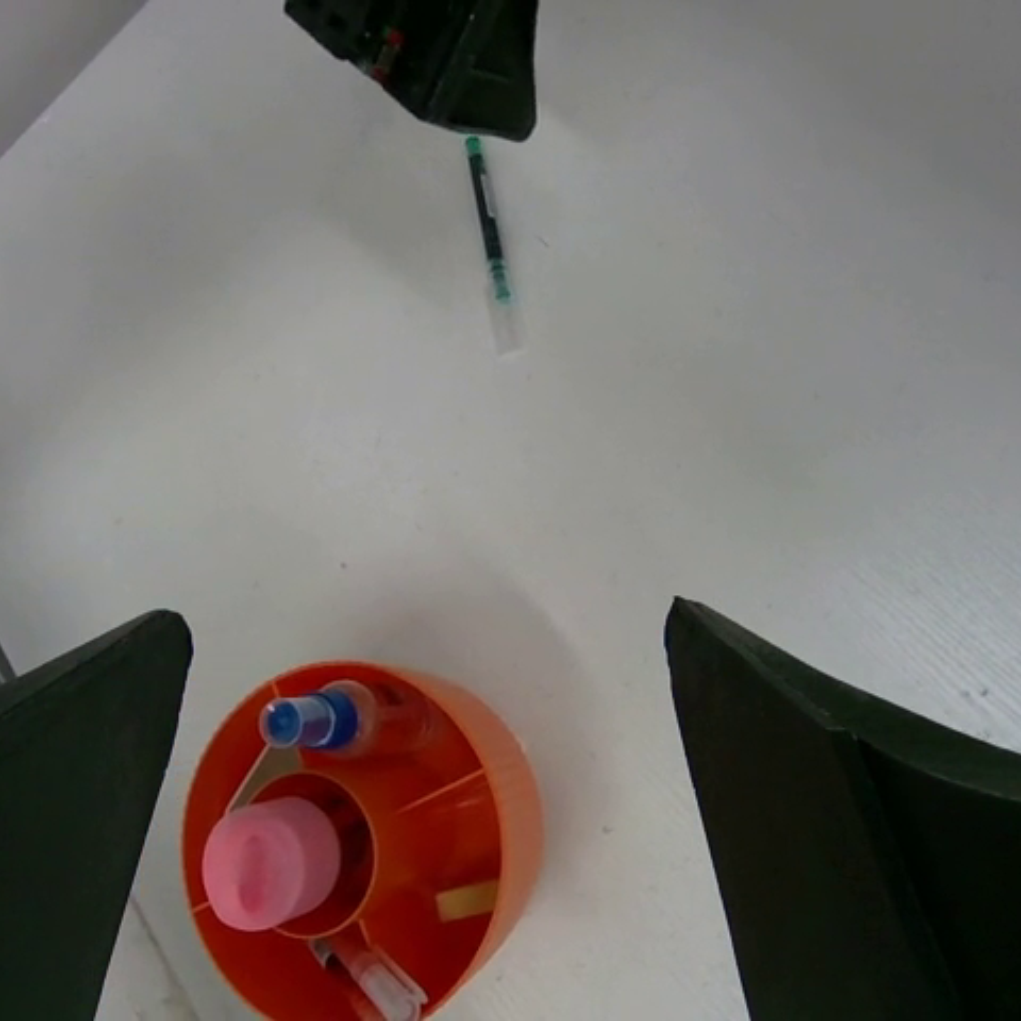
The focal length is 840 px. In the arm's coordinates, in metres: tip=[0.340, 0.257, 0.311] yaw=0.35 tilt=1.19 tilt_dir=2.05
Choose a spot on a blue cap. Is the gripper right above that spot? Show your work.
Blue cap: pixel (315, 722)
Spot straight below the gripper: (625, 717)
Gap right in the picture ≈ -0.092 m
Gap up in the picture ≈ -0.007 m
Picture right, in the arm's axes = (cos(yaw), sin(yaw)) = (cos(0.35), sin(0.35)) = (0.939, 0.343)
Picture up, in the arm's axes = (-sin(yaw), cos(yaw)) = (-0.343, 0.939)
Move = gap right * picture right + gap up * picture up = -0.092 * (0.939, 0.343) + (-0.007) * (-0.343, 0.939) = (-0.084, -0.038) m
Goal = tip + move = (0.340, 0.257) + (-0.084, -0.038) = (0.256, 0.219) m
Distance to move = sqrt((-0.084)^2 + (-0.038)^2) = 0.092 m
Lined up (within 0.02 m)? 0.092 >= 0.02, so no
